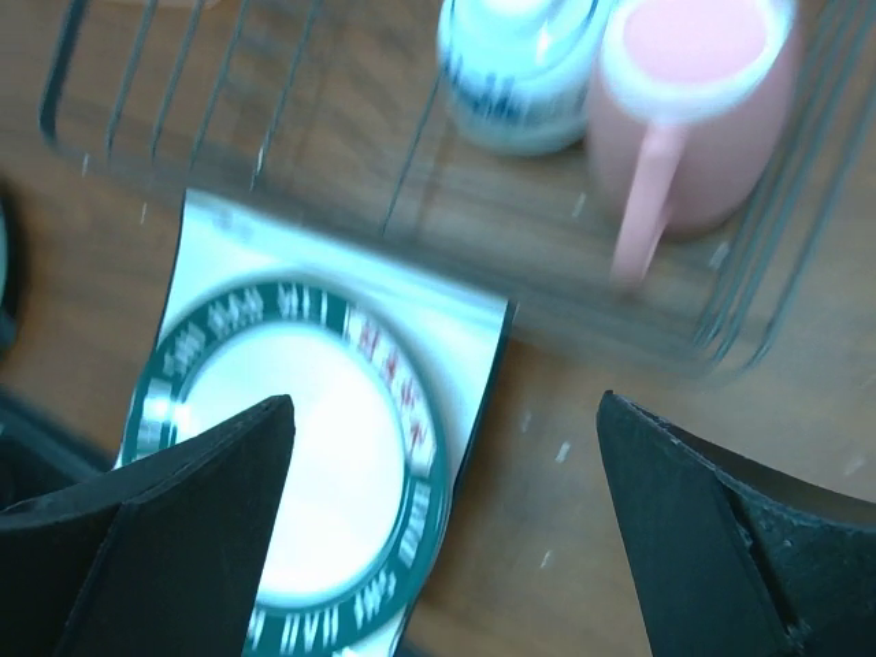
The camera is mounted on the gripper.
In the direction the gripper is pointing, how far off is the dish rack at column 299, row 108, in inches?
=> 11.6 in
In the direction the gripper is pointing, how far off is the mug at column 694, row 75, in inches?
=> 3.9 in
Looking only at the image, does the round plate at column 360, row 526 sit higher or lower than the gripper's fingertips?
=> Lower
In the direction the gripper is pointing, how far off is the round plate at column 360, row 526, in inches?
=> 0.9 in
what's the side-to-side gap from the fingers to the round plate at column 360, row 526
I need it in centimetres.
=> 4.5 cm to the left
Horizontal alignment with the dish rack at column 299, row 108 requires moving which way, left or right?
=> Left
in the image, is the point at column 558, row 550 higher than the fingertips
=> No
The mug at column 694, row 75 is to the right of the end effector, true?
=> Yes
